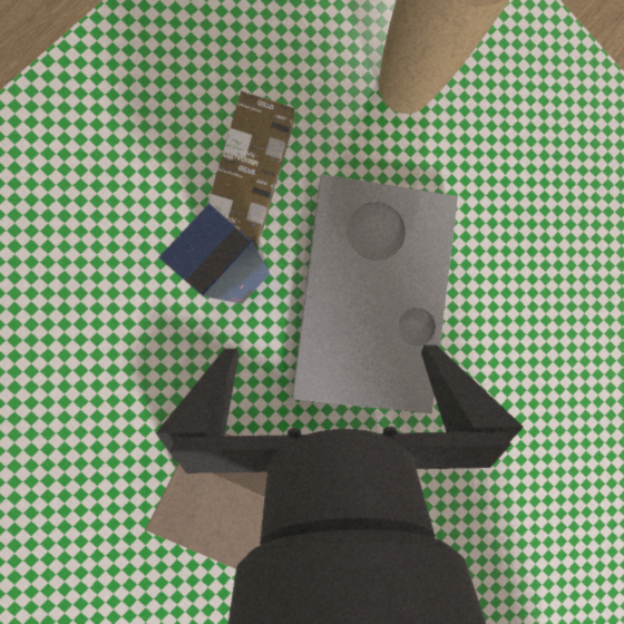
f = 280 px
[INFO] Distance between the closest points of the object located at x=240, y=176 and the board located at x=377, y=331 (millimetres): 34 mm
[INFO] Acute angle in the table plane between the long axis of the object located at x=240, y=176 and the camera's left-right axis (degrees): 74°
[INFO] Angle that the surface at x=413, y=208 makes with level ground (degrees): 0°
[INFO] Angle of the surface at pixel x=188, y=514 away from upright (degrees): 90°
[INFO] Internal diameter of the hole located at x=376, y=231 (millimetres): 47 mm
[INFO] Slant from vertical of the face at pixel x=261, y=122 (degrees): 90°
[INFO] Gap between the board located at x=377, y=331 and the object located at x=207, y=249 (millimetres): 31 mm
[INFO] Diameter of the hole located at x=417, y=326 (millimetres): 31 mm
